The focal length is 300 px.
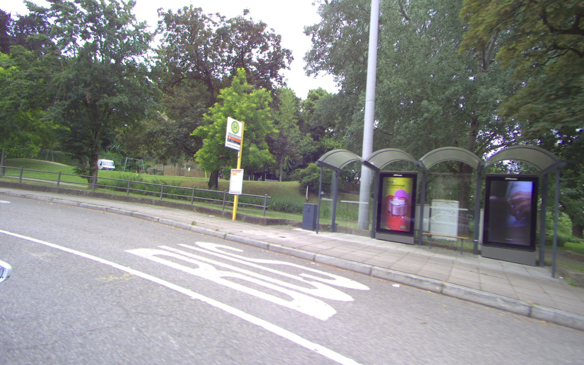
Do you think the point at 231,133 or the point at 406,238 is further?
the point at 231,133

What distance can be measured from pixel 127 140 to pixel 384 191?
23.9 m

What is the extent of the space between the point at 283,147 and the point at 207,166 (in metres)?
14.0

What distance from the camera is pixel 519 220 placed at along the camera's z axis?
8151mm

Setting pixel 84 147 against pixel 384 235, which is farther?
pixel 84 147

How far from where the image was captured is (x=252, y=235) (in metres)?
7.71

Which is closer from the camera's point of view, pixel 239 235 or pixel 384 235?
pixel 239 235

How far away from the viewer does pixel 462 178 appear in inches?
798

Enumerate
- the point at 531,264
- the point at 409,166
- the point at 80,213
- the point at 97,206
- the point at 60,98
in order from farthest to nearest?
1. the point at 409,166
2. the point at 60,98
3. the point at 97,206
4. the point at 80,213
5. the point at 531,264

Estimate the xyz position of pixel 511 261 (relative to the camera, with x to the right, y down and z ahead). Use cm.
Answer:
(590, 184, 813)

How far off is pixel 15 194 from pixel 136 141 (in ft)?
51.9

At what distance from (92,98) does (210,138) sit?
6372mm

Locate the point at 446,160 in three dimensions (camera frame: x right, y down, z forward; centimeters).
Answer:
(487, -93, 951)

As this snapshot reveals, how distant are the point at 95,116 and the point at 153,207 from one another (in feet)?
23.2

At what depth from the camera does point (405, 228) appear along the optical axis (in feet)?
31.4

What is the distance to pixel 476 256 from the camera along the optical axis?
8.45 m

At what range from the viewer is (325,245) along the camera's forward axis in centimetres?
762

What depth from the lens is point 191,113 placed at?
23.4 metres

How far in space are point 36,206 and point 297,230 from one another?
8.49 m

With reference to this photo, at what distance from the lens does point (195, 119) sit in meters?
24.7

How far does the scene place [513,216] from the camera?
8213 mm

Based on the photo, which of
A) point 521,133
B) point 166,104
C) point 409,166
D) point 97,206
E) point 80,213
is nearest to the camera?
point 521,133

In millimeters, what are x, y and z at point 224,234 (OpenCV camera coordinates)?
(-1763, 1061, 7640)
